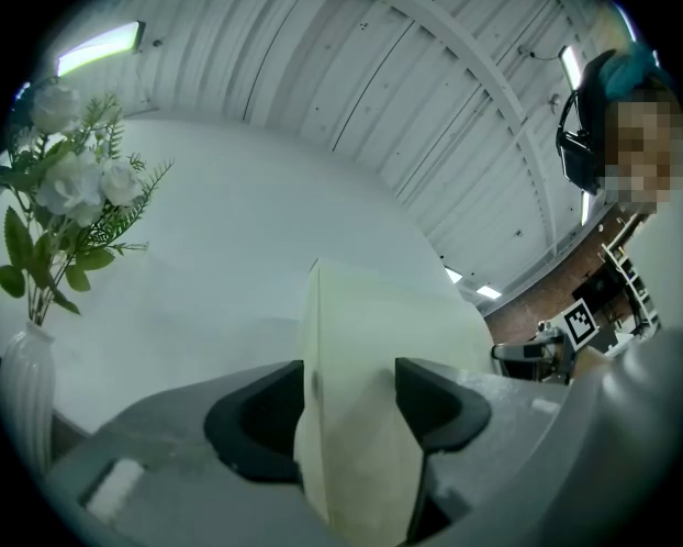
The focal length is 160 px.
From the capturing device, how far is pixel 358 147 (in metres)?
1.148

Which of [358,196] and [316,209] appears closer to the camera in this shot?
[316,209]

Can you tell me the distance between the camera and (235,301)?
194 millimetres

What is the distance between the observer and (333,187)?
1.954ft

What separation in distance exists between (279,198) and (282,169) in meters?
0.217

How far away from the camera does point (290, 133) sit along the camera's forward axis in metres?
1.005

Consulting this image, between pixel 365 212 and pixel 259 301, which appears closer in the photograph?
pixel 259 301

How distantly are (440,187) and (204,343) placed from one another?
78.09 inches

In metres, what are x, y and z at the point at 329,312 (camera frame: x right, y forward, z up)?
(-0.008, 0.105, -0.025)

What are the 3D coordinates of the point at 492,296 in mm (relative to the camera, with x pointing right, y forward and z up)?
(3361, 2870, -489)

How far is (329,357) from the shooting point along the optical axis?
91 millimetres

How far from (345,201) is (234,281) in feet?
1.526

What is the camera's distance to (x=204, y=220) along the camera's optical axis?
0.806 ft

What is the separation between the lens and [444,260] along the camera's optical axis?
2.319 metres

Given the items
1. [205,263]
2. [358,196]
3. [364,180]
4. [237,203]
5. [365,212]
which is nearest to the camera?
[205,263]

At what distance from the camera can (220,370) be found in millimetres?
138

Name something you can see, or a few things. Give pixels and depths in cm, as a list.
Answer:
- board (370, 355): 9.7 cm

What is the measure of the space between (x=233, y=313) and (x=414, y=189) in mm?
1758
